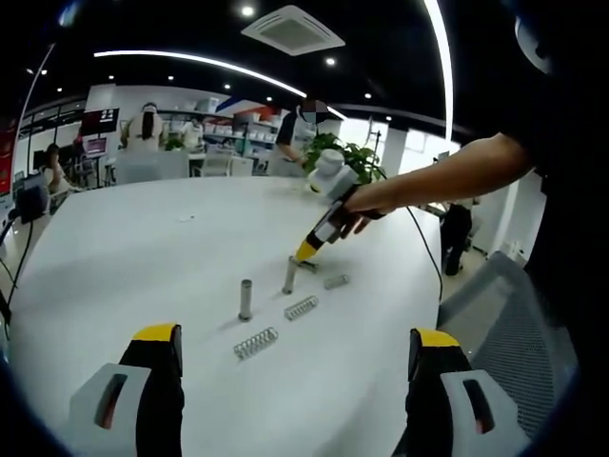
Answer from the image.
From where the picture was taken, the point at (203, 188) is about 31.3 inches away.
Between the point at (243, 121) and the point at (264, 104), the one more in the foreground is the point at (243, 121).
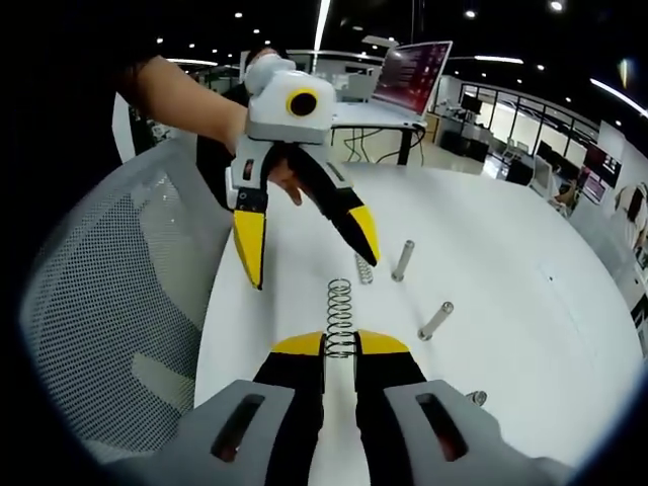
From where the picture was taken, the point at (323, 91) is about 5.7 inches away.
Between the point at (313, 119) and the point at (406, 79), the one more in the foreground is the point at (313, 119).
